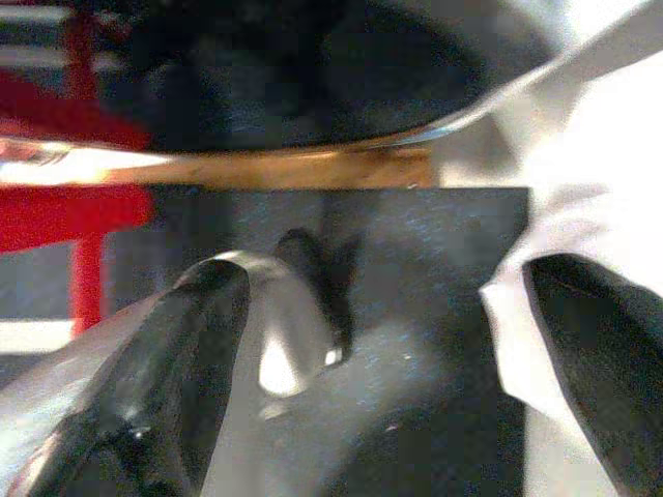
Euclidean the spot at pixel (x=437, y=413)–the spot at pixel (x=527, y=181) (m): 0.380
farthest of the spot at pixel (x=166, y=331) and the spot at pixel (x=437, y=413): spot at pixel (x=437, y=413)
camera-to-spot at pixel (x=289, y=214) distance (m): 0.618
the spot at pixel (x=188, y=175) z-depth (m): 0.677
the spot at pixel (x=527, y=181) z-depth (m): 0.646
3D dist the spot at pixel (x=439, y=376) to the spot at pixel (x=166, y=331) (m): 0.613
